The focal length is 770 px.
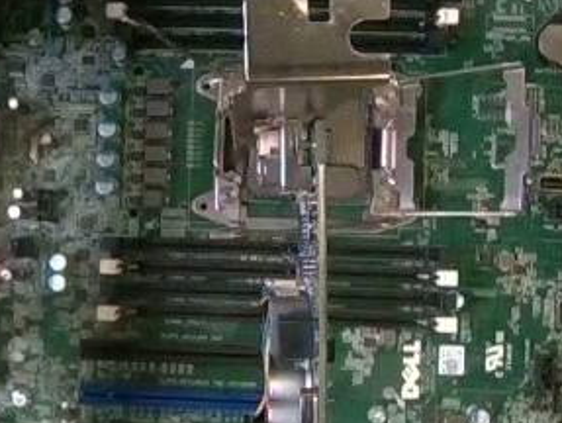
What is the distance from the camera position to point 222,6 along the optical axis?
360 mm

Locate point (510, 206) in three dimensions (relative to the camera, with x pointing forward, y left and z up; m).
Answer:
(0.312, -0.090, 0.002)

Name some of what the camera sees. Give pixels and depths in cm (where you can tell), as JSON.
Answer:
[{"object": "processor socket", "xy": [355, 143], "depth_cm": 35.8}, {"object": "gpu", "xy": [308, 314]}]

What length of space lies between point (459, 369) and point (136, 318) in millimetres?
149

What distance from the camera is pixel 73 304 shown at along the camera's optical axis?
1.158ft

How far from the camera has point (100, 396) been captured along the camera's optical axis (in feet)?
1.136

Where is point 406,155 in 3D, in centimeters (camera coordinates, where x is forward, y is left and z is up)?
(34.9, -5.5, 2.5)

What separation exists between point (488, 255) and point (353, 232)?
0.062 m

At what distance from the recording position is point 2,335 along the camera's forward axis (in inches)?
13.86

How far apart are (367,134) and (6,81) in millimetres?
170

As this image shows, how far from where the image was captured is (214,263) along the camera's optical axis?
1.156ft

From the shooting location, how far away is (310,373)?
0.468ft

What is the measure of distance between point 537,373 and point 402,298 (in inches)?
2.75

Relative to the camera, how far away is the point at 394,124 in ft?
1.157

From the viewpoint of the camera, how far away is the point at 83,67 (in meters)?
0.357
